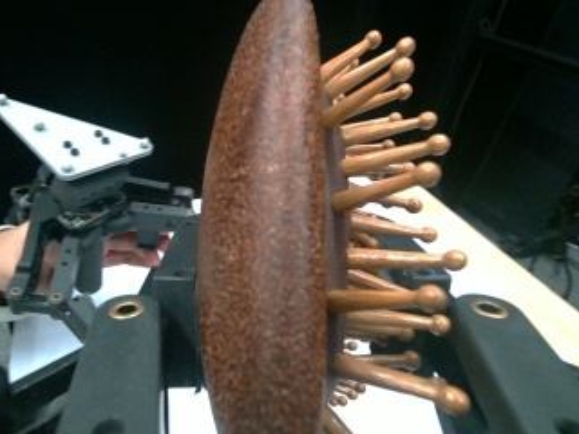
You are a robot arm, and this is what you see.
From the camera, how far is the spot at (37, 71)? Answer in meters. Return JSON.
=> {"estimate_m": 0.697}
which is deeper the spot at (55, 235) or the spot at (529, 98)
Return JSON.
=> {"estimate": "spot at (529, 98)"}
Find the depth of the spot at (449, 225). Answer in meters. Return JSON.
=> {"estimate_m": 0.598}
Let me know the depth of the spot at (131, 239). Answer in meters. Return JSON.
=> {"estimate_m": 0.329}
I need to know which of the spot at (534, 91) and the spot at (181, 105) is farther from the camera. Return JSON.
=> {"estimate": "spot at (534, 91)"}
